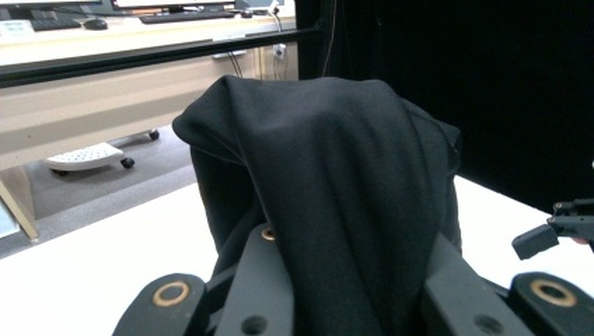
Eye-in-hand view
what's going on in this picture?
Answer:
a gripper is up close to a bunched-up piece of black fabric over a white table, with an office desk and keyboards in the background.
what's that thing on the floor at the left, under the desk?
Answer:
the wheeled base of a chair
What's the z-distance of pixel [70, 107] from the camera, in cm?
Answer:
115.3
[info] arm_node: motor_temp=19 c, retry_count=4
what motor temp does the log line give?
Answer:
the log gives a motor temp of 19 c.
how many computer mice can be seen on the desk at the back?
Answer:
just one
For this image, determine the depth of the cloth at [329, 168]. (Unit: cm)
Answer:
7.0
